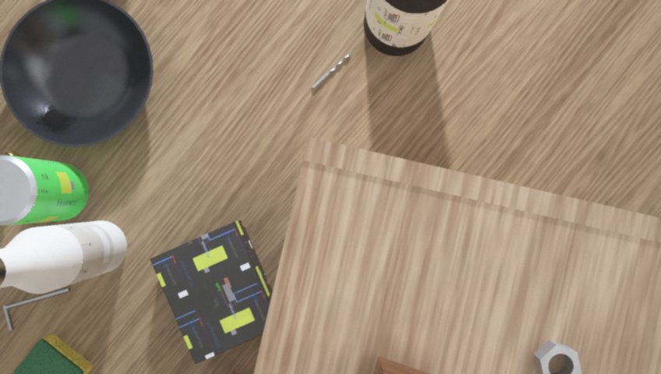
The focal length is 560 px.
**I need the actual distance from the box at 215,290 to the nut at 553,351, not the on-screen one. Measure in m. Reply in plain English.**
It comes to 0.389 m.

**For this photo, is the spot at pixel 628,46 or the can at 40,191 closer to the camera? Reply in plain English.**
Pretty sure it's the can at 40,191.

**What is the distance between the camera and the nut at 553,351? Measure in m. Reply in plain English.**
0.286 m from the camera.

